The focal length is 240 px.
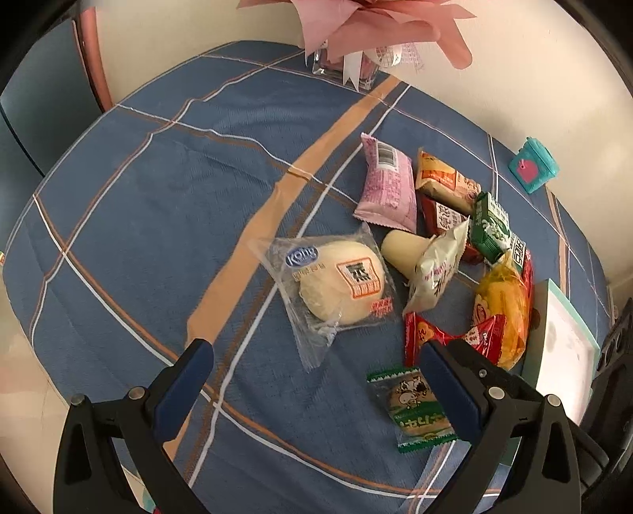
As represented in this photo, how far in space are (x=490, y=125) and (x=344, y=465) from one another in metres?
0.60

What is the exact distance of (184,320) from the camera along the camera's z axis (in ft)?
0.52

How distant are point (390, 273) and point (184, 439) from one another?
209 millimetres

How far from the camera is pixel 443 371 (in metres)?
0.08

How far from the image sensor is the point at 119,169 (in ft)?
0.64

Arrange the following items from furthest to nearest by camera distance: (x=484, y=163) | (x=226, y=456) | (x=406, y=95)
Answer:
(x=406, y=95), (x=484, y=163), (x=226, y=456)

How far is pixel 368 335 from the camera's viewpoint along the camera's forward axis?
17.6 cm

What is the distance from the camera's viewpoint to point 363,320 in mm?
153

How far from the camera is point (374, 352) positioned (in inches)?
6.76

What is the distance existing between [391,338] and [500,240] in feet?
0.46

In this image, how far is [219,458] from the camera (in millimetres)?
123

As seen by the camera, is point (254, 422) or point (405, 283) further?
point (405, 283)

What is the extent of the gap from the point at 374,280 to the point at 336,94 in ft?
0.99

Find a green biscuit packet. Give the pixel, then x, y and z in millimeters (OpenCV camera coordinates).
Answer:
(415,407), at (68, 92, 134)

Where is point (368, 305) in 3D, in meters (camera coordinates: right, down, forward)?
(0.034, 0.021, 0.148)

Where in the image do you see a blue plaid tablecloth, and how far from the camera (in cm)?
[158,222], 18.1 cm

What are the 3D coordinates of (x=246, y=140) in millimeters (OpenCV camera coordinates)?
(-74, -142, 227)

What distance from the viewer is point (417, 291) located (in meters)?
0.15

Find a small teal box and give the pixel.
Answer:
(532, 166)

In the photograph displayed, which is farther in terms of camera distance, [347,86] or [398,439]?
[347,86]
